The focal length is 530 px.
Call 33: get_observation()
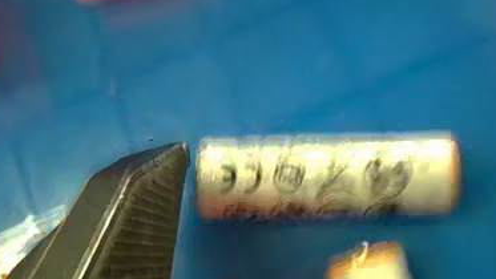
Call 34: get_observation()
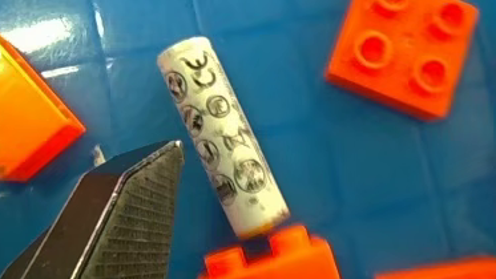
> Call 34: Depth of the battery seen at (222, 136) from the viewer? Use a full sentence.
From where the picture was taken, the battery seen at (222, 136) is about 5.0 inches away.
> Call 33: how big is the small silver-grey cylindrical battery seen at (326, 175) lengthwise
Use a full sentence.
At its longest, the small silver-grey cylindrical battery seen at (326, 175) measures roughly 2.0 inches.
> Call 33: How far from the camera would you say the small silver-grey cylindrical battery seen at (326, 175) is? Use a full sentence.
The picture puts the small silver-grey cylindrical battery seen at (326, 175) at a depth of 4.0 inches.
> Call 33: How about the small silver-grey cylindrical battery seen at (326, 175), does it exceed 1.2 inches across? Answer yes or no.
no
